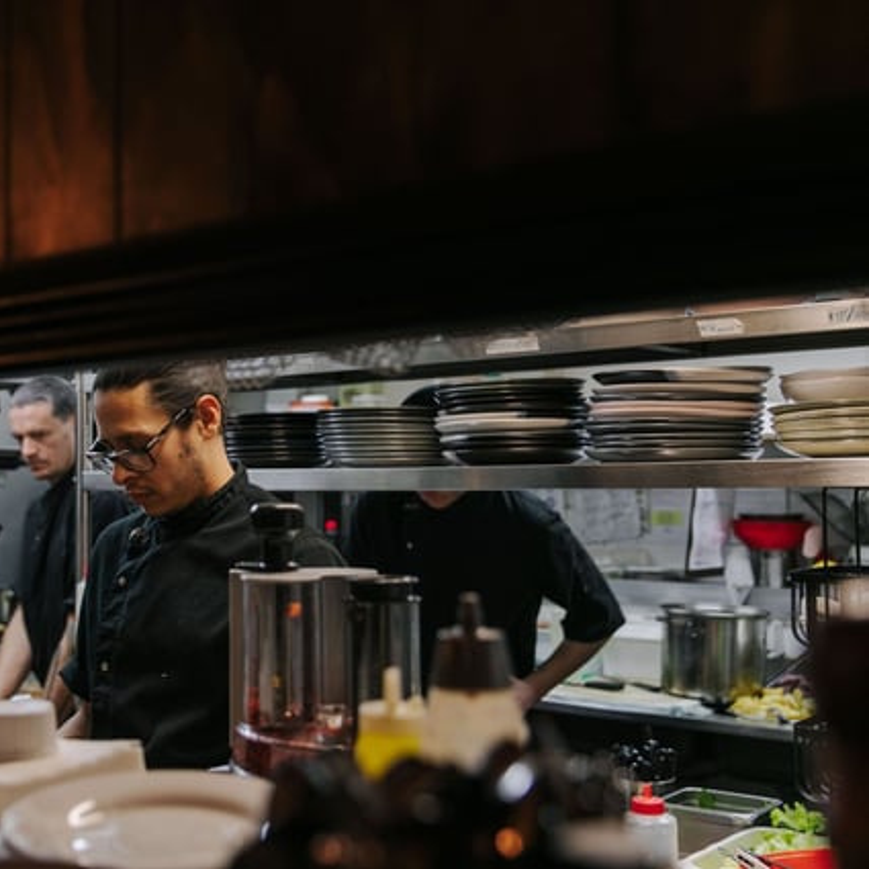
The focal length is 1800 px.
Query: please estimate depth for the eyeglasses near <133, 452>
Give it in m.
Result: approximately 2.83 m
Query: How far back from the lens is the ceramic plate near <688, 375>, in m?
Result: approximately 2.74 m
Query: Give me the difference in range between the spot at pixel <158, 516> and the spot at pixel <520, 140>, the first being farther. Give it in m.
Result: approximately 1.29 m
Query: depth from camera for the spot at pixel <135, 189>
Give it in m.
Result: approximately 1.82 m
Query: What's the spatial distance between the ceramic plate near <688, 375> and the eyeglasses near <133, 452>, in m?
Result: approximately 0.86 m
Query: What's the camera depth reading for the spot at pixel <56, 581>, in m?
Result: approximately 4.21 m
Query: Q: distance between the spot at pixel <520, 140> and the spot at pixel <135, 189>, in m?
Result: approximately 0.40 m
